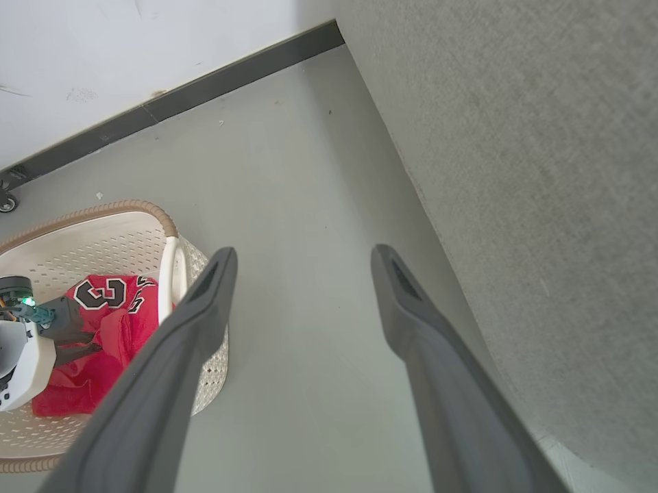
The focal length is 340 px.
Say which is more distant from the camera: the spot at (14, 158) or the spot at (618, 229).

The spot at (14, 158)

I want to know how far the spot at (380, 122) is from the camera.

Around 48.9 centimeters

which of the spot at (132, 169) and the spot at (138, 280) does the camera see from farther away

The spot at (132, 169)

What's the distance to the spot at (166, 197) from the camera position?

Around 51.4 centimeters

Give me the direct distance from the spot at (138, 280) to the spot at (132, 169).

Around 24.1 centimeters

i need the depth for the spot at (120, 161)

Around 56.4 centimeters

